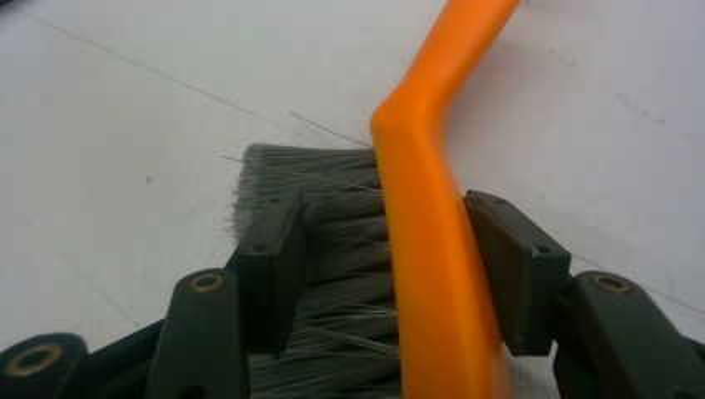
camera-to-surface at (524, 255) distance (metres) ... 0.07
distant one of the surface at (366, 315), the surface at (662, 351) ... surface at (366, 315)
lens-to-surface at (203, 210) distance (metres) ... 0.14
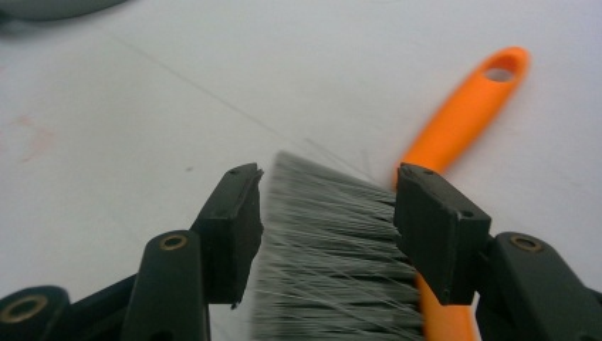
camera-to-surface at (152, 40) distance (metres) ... 0.25
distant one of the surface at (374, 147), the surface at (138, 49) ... surface at (138, 49)
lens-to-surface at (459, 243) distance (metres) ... 0.07
